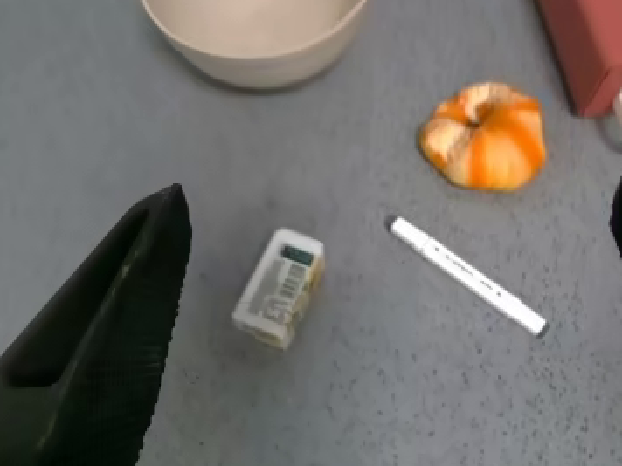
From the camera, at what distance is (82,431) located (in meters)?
0.076

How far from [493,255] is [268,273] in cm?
18.6

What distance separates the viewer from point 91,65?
0.566 m

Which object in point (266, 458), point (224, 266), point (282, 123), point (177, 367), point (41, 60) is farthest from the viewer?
point (41, 60)

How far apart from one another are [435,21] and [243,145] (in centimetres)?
23.3

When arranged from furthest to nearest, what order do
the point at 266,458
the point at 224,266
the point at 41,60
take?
the point at 41,60 > the point at 224,266 > the point at 266,458

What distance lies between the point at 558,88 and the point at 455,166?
0.151m

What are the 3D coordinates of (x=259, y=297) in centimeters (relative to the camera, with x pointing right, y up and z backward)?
(-3.6, -4.7, -41.5)

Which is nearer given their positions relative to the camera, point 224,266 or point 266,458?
point 266,458

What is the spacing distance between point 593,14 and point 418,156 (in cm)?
18.7

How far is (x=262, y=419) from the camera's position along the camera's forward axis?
0.422 metres

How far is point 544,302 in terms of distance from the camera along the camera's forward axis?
0.438 meters

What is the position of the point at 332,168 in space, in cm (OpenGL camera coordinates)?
(2.0, 5.7, -49.9)

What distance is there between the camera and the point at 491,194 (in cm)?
47.7

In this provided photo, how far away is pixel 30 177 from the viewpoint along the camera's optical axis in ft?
1.706

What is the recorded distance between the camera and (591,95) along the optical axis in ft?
1.513

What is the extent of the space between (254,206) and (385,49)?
0.676 feet

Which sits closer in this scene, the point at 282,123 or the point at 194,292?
the point at 194,292

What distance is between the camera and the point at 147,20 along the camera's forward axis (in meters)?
0.584

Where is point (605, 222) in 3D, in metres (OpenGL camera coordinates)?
(0.250, 0.009, -0.460)

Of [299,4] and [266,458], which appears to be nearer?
[266,458]

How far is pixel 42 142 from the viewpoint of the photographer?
0.534 meters

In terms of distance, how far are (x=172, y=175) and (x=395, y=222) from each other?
0.664ft
